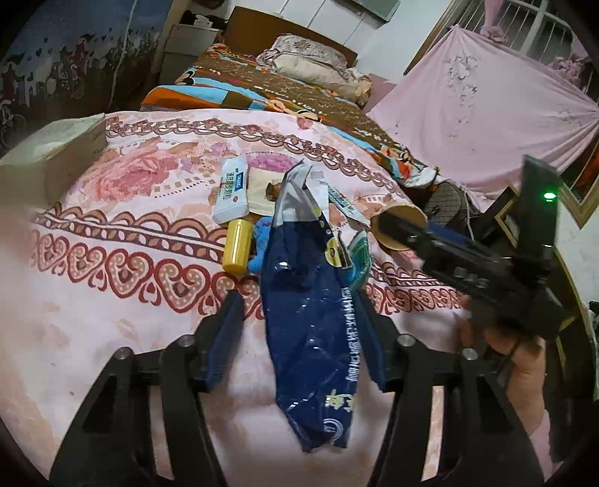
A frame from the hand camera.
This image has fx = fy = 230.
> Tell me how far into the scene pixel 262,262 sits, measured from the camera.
About 4.8in
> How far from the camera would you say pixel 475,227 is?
About 28.2in
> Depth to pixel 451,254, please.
About 4.3in
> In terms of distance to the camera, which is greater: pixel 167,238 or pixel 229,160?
Pixel 229,160
